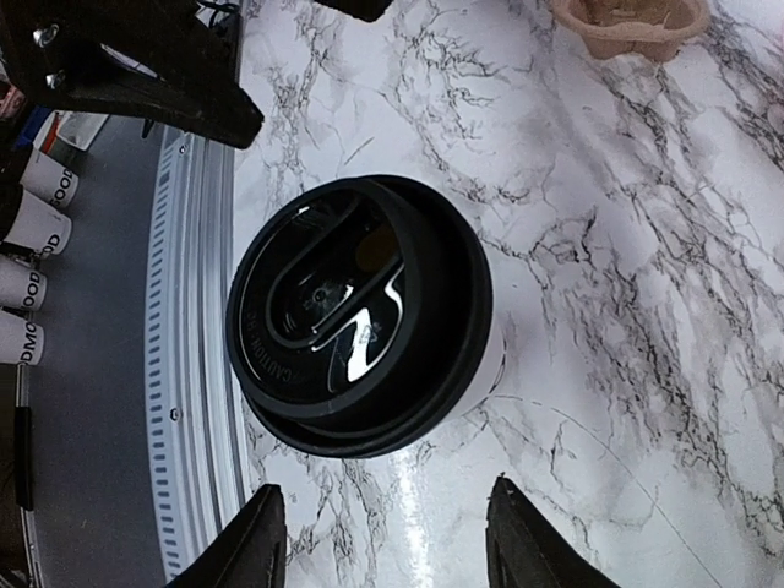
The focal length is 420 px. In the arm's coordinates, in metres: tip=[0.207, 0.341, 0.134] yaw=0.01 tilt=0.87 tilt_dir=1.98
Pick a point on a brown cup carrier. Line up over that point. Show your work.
Brown cup carrier: at (614, 27)
Going straight down, the gripper lands at: (486, 461)
Gap right in the image: about 0.113 m
Gap up in the image: about 0.217 m
Image right, in the arm's axes = (cos(yaw), sin(yaw)) = (cos(0.01), sin(0.01)) = (1.000, 0.010)
Image up, in the arm's axes = (-sin(yaw), cos(yaw)) = (-0.010, 1.000)
Move = gap right * image right + gap up * image up = 0.113 * (1.000, 0.010) + 0.217 * (-0.010, 1.000) = (0.111, 0.218) m
Goal = tip + move = (0.207, 0.341) + (0.111, 0.218) = (0.318, 0.559) m
Distance to move = sqrt(0.111^2 + 0.218^2) = 0.245 m
Lined up already (within 0.02 m)? 0.245 >= 0.02, so no
